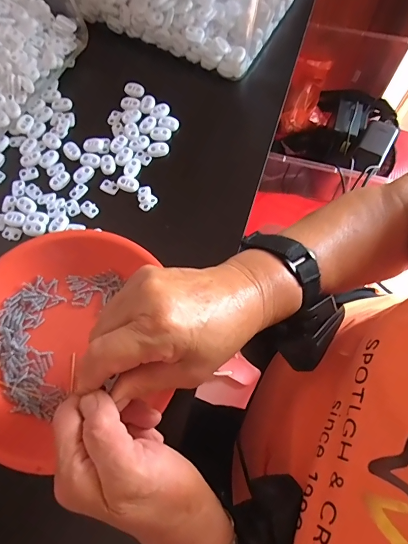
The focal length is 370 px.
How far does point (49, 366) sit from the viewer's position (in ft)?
1.05

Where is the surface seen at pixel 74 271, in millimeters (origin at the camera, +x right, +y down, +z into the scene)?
(-123, -1, 349)

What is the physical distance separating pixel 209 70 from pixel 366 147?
0.38 metres

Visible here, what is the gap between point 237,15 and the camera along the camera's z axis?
1.327 feet

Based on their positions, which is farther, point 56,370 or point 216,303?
point 56,370

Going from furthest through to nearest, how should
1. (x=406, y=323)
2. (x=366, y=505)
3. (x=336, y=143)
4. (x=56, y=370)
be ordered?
1. (x=336, y=143)
2. (x=56, y=370)
3. (x=406, y=323)
4. (x=366, y=505)

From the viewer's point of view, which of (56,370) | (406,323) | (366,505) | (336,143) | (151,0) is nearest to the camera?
(366,505)

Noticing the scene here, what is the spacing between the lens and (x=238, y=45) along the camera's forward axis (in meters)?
0.42

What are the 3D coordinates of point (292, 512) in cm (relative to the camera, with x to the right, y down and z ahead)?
(5.5, 15.0, 22.8)

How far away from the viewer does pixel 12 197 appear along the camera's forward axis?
378mm

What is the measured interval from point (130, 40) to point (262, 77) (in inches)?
6.56

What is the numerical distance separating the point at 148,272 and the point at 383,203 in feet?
0.68

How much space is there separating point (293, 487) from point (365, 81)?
80.8cm

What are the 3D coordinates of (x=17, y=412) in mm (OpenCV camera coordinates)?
(-155, 116, 303)

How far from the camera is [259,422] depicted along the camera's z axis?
0.38 metres

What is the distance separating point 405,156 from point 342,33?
0.25m

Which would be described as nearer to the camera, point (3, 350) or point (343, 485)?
point (343, 485)

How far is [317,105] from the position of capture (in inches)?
29.77

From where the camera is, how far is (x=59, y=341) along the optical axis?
327 mm

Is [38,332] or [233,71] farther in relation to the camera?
[233,71]

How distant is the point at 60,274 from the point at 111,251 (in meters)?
0.06

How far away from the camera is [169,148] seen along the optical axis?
1.286 feet

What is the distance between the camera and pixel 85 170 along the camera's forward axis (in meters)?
0.38
